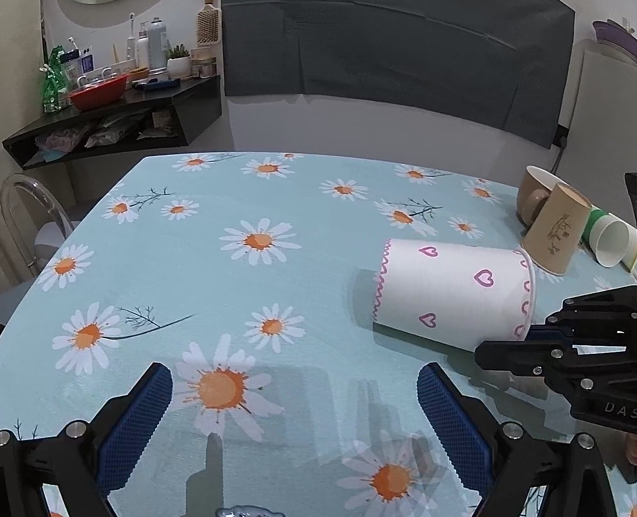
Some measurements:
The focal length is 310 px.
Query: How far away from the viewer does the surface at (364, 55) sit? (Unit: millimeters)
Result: Depth: 732 millimeters.
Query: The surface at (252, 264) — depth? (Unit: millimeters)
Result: 230 millimeters.
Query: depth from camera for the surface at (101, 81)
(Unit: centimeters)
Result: Estimated at 55.1 centimeters.
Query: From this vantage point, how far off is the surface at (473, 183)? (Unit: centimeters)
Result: Depth: 41.8 centimeters.
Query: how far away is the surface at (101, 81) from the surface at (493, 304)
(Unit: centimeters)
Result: Somewhere around 91.7 centimeters.
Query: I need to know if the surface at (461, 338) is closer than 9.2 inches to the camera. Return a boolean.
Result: True
